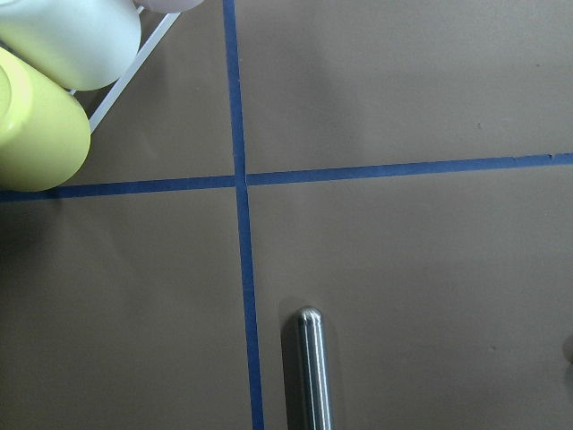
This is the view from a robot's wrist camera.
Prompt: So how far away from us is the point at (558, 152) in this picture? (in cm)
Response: Around 35.3 cm.

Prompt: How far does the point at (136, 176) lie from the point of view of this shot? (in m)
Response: Around 0.349 m.

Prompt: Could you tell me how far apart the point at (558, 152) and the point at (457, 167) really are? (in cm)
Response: Around 8.7 cm.

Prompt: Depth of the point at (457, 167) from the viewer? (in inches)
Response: Around 13.9 in.

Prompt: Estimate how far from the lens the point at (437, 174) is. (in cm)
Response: Around 35.3 cm.

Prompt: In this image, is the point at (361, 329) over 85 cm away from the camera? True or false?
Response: False.

